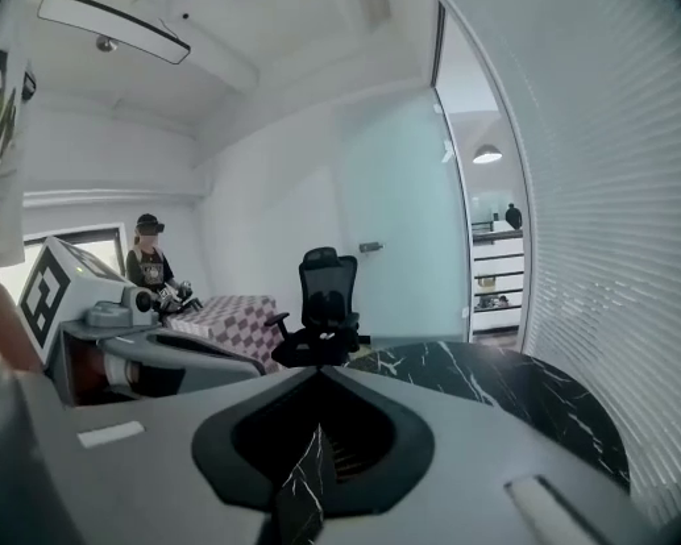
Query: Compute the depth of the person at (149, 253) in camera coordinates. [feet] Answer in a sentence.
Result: Along the camera's viewing axis, the person at (149, 253) is 3.9ft out.
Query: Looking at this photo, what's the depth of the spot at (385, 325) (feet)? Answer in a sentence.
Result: As far as I can tell, the spot at (385, 325) is 6.2ft from the camera.
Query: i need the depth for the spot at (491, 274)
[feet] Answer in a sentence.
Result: From the lens, the spot at (491, 274) is about 5.7ft away.
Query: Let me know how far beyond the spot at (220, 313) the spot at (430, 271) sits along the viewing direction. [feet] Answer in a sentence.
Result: Seen from the camera, the spot at (430, 271) lies further off than the spot at (220, 313) by about 1.5ft.
